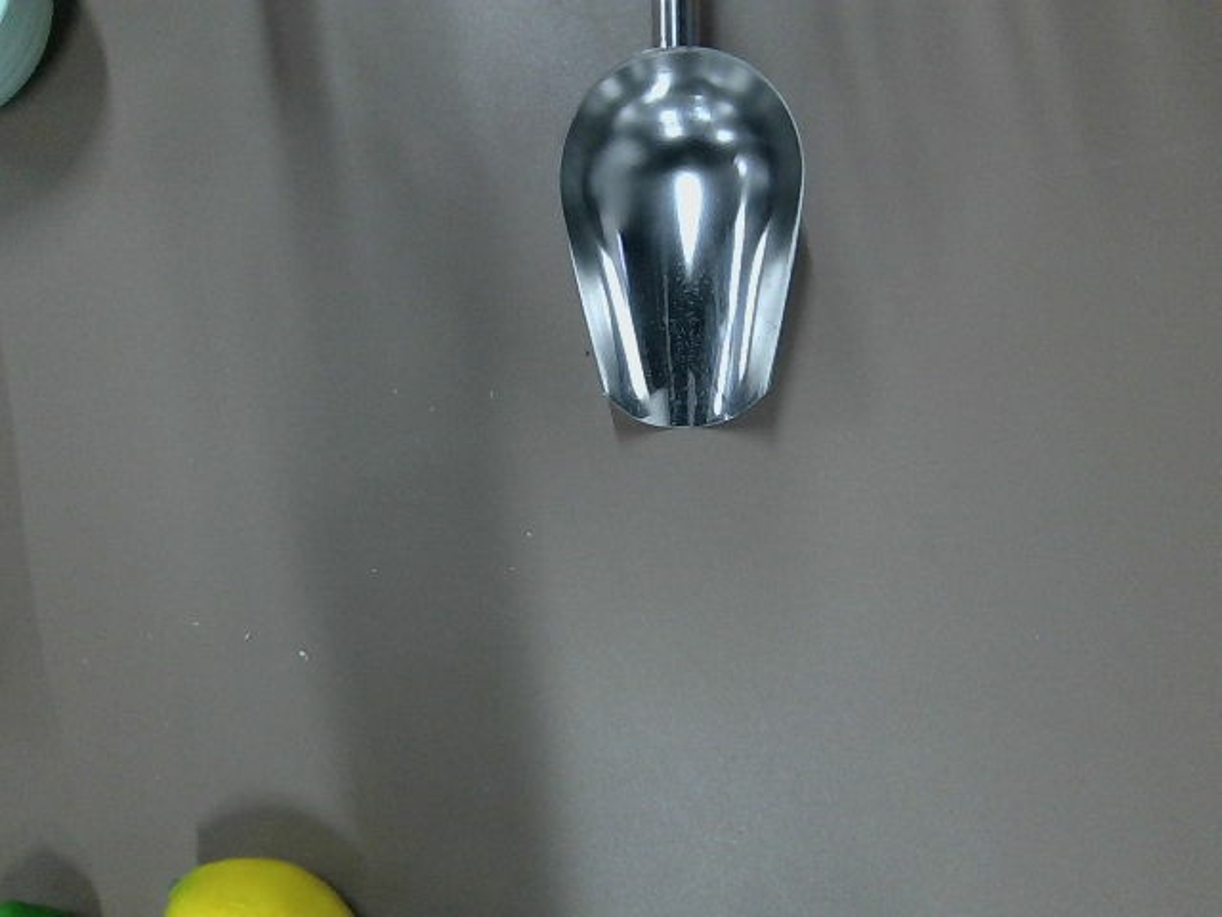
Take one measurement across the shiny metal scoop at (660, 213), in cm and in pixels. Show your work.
Actual span ≈ 9.3 cm
Edge pixels: (566, 213), (799, 213)
Span in the image = 799 − 566 = 233 px
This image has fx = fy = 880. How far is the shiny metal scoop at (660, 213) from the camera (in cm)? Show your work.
Depth = focal length × actual span / span in the image = 880 × 9.3 / 233 = 35.1 cm
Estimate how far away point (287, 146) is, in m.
0.400
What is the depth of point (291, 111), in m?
0.400
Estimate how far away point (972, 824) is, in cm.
36.9
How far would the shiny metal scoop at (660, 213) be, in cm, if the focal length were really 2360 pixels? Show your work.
Depth = focal length × actual span / span in the image = 2360 × 9.3 / 233 = 94.2 cm
